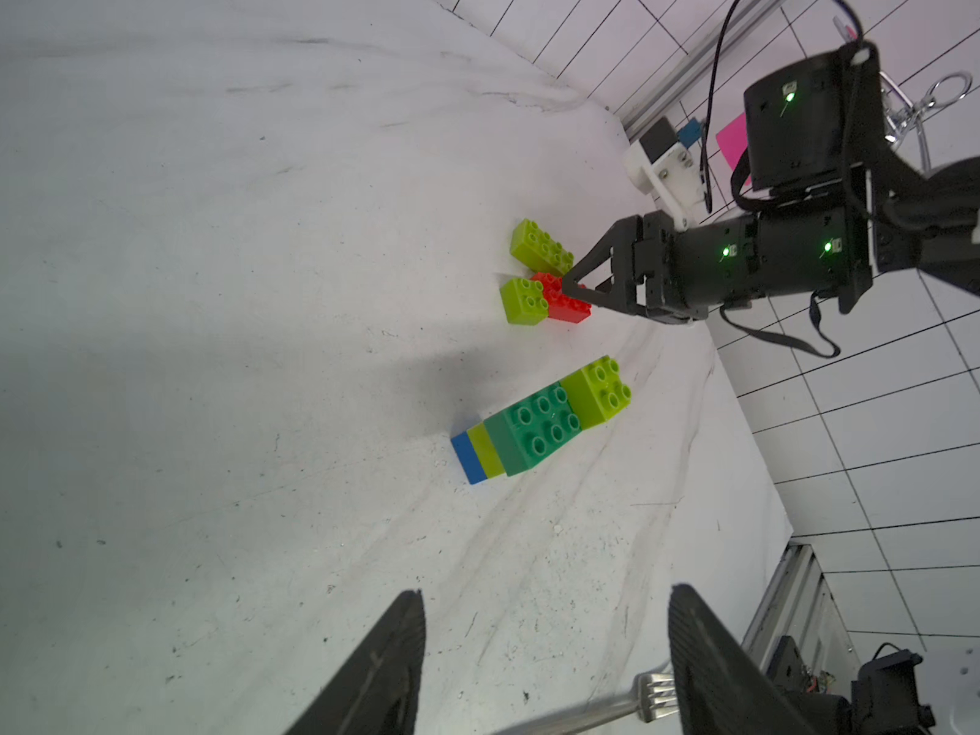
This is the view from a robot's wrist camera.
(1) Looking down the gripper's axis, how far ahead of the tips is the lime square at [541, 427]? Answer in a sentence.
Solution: For the fingertips to be even with the lime square at [541, 427], the arm must advance 5.1in.
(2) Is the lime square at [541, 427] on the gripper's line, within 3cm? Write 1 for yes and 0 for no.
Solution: 0
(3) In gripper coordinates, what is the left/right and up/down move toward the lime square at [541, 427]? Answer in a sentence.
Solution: The alignment correction needed for the lime square at [541, 427] in gripper coordinates is 0.1in to the right and 1.7in down.
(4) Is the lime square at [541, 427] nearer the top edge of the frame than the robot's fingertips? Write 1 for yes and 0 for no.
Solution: 1.
